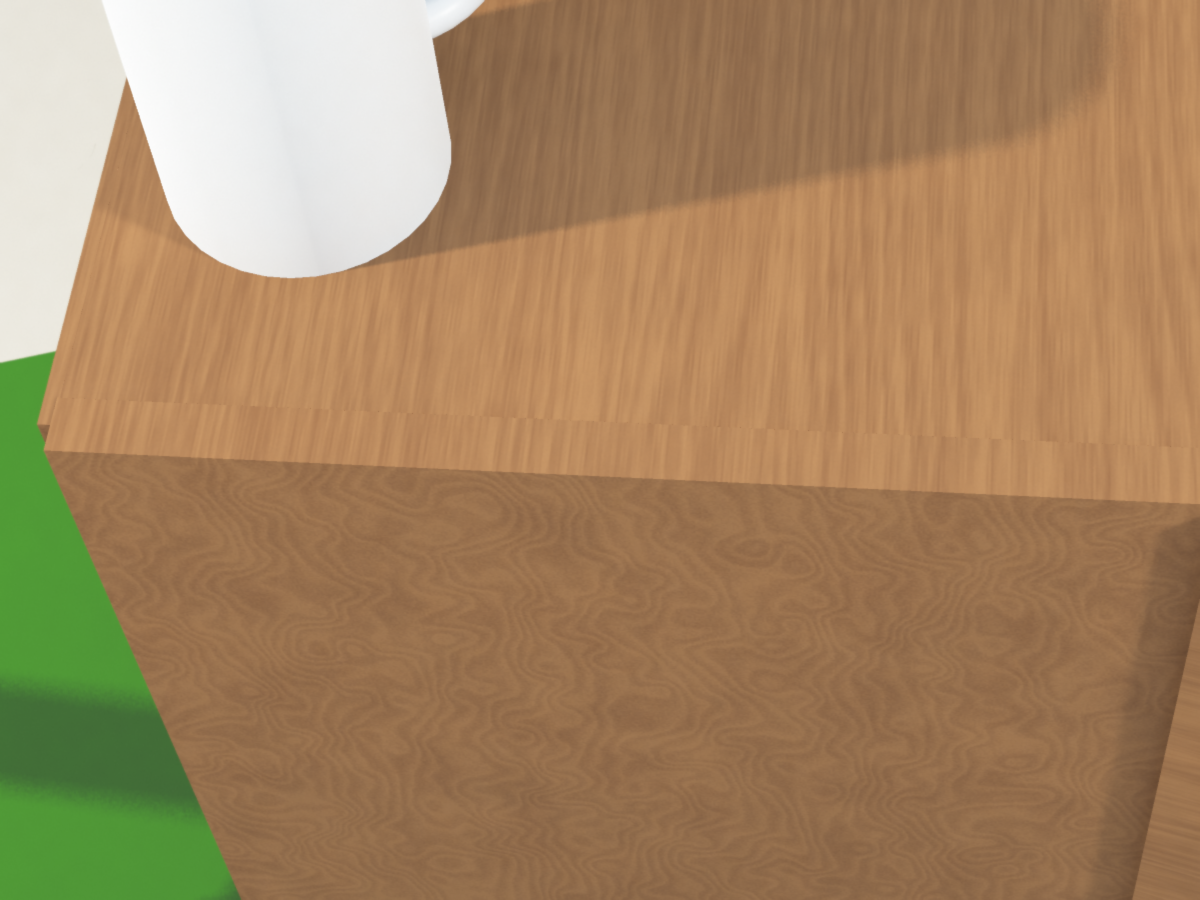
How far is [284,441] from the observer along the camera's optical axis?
65.1 centimetres

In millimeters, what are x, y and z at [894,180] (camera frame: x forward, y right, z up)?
(683, 74, 68)

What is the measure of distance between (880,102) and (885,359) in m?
0.08

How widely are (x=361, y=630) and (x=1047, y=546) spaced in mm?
185

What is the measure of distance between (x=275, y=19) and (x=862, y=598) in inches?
8.05

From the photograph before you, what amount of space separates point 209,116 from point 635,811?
0.26 meters

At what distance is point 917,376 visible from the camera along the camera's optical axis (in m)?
0.65

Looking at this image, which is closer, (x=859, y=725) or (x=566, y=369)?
(x=566, y=369)

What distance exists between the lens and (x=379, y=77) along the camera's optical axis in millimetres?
635

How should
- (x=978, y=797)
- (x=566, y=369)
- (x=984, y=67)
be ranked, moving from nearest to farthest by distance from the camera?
(x=566, y=369), (x=984, y=67), (x=978, y=797)

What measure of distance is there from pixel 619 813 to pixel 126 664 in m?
0.63

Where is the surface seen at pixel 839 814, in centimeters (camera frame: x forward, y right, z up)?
(77.8, 6.9, -10.5)

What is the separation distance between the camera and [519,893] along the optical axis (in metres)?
0.85

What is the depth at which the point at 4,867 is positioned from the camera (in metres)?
1.32

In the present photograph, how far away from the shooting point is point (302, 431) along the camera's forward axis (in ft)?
2.14

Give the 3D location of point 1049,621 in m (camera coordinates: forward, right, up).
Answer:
(0.675, 0.112, -0.043)

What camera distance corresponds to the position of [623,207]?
2.245ft

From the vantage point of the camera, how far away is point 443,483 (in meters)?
0.65

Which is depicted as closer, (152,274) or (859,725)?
(152,274)

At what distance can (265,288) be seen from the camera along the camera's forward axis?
0.68 meters

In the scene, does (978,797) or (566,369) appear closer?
(566,369)

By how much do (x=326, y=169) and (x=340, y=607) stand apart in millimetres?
123

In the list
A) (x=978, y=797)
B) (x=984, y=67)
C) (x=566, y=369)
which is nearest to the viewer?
(x=566, y=369)
